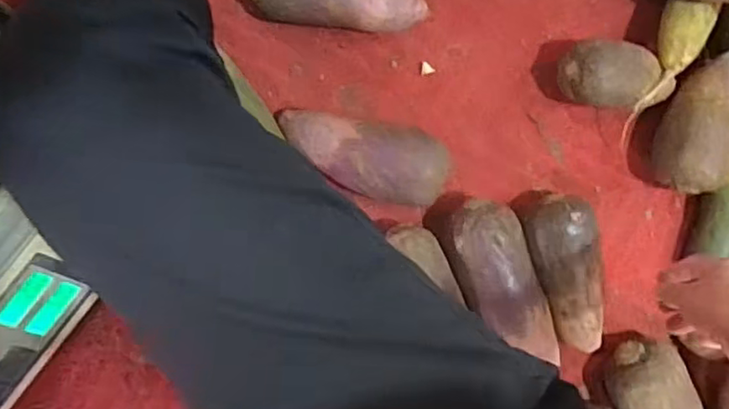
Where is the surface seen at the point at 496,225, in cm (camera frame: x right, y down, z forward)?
(13.1, 2.0, 60.5)

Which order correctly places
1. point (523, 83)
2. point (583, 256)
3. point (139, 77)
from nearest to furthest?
point (139, 77) → point (583, 256) → point (523, 83)

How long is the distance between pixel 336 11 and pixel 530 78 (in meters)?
0.24

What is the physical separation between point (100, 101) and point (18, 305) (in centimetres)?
40.5

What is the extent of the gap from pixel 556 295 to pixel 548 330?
1.48 inches

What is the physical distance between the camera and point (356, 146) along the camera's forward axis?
59.4 centimetres

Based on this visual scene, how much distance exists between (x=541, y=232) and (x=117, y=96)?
0.47m

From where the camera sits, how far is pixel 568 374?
727 millimetres

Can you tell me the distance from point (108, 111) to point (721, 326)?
0.44 meters

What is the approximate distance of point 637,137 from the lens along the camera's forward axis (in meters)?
0.70

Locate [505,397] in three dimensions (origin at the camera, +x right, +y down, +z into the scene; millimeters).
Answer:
(77, 104, 339)

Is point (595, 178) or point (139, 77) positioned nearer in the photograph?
point (139, 77)

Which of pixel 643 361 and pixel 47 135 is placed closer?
pixel 47 135

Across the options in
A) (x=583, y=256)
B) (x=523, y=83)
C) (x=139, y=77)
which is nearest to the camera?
(x=139, y=77)

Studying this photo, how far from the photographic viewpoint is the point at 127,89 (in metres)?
0.26

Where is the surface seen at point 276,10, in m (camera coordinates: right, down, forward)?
(-0.090, -0.200, 0.603)

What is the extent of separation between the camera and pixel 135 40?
25.6 centimetres

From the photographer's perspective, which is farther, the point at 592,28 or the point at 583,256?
the point at 592,28

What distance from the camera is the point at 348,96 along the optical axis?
65.9cm

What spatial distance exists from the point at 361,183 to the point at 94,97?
1.221 ft

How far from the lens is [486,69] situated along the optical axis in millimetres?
680

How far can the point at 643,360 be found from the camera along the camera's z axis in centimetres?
63.8

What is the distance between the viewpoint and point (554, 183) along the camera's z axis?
2.275ft
